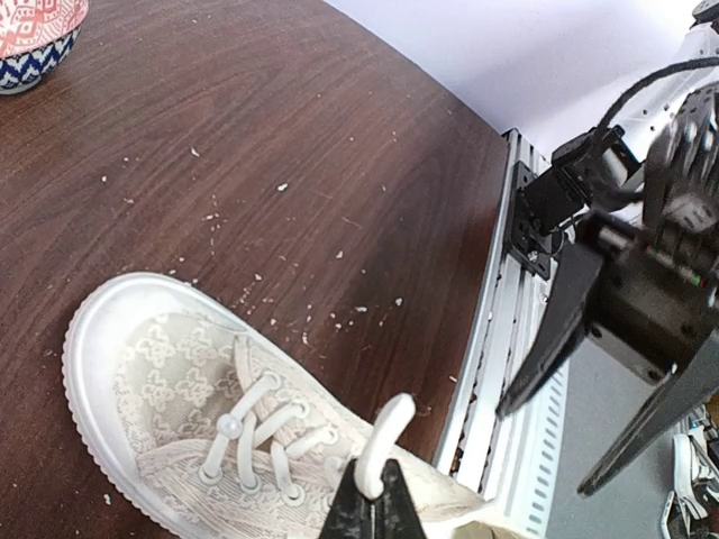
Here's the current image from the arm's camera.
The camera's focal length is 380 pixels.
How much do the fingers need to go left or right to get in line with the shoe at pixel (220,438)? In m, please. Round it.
0.05 m to the left
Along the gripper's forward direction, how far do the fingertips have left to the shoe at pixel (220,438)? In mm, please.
roughly 24 mm
